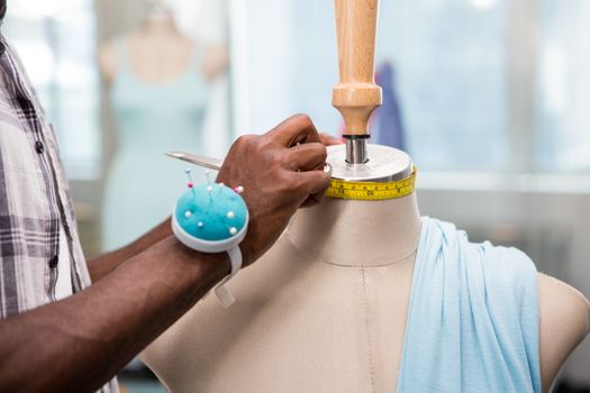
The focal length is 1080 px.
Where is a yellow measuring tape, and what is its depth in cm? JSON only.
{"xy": [371, 189], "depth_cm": 102.5}
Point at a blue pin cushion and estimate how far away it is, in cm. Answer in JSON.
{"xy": [210, 218], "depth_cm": 93.5}
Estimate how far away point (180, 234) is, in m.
0.944
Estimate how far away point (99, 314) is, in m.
0.929
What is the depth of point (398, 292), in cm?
104.2
